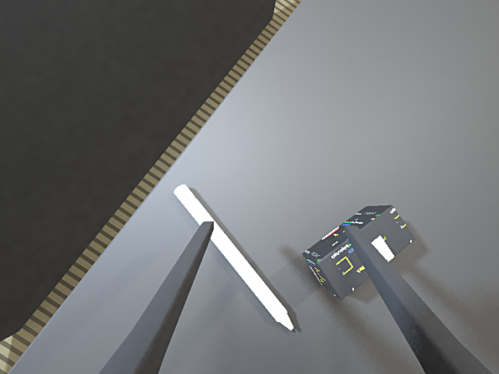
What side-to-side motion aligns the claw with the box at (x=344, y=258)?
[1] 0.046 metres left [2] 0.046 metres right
2
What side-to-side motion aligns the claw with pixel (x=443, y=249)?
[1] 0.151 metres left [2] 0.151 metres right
2
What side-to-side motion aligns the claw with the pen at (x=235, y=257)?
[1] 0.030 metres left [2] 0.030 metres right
1
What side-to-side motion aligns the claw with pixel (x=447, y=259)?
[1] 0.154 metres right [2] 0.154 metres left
1
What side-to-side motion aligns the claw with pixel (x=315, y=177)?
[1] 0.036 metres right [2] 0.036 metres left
1
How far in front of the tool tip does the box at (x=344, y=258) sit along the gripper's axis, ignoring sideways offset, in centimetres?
1.3 centimetres.
